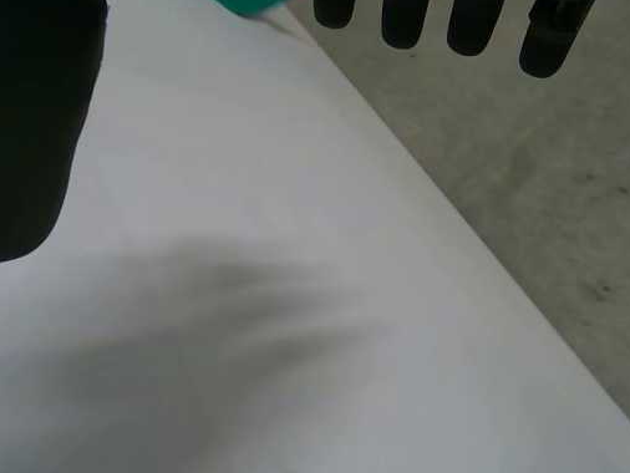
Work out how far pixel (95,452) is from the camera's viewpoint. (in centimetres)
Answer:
14.9
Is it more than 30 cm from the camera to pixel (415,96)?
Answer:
Yep
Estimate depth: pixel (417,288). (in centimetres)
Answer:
39.0
